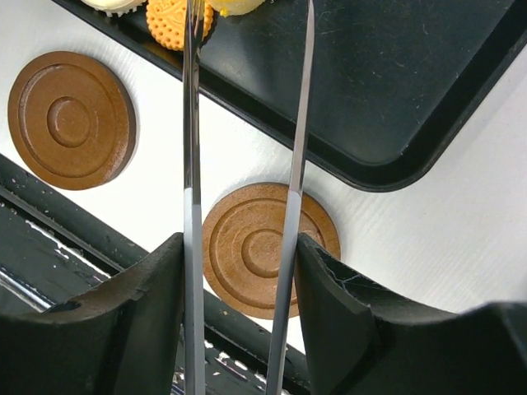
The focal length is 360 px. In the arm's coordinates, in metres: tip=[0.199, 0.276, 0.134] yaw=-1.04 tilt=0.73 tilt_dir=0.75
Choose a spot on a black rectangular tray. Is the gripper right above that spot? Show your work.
Black rectangular tray: pixel (413, 57)
Going straight down, the gripper lands at: (272, 193)
Offset right in the image ≈ 0.092 m
Offset up in the image ≈ 0.094 m
Image right, in the arm's axes = (cos(yaw), sin(yaw)) = (cos(-1.04), sin(-1.04)) = (0.506, -0.862)
Image up, in the arm's axes = (-sin(yaw), cos(yaw)) = (0.862, 0.506)
Move = offset right × image right + offset up × image up = 0.092 × (0.506, -0.862) + 0.094 × (0.862, 0.506) = (0.128, -0.032) m
Target = tip + move = (0.199, 0.276) + (0.128, -0.032) = (0.327, 0.244) m
Length of the move = √(0.128² + (-0.032)²) = 0.132 m
Lined up (within 0.02 m)? 0.132 ≥ 0.02, so no
